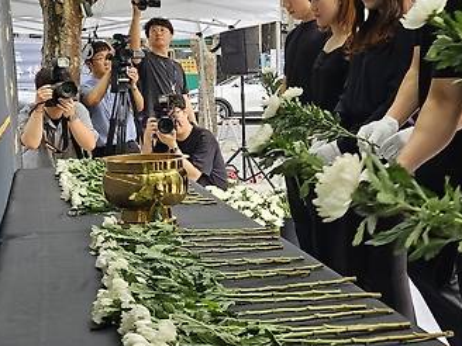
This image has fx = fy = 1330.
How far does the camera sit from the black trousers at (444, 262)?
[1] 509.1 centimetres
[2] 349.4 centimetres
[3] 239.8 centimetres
2
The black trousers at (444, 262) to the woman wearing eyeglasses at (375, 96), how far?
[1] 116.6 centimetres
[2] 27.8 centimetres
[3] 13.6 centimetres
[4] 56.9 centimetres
4
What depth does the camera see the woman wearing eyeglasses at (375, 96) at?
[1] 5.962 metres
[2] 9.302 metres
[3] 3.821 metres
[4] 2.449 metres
3
